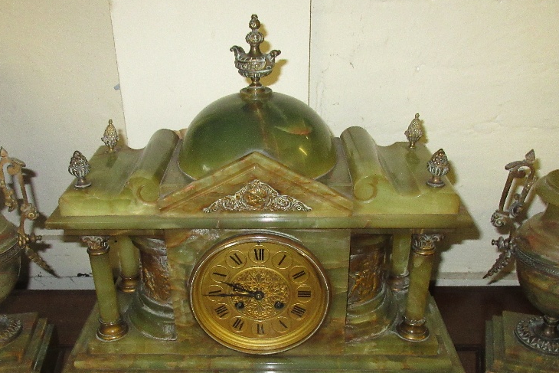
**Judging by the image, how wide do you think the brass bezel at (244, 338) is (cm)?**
13.7 centimetres.

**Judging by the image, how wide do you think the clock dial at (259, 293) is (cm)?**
13.3 centimetres.

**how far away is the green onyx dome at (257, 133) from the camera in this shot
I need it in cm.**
69.8 centimetres.

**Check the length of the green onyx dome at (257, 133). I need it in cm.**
13.8 centimetres.

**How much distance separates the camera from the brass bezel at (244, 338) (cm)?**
74.8 centimetres.

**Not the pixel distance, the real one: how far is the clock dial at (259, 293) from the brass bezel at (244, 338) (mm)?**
56 millimetres.

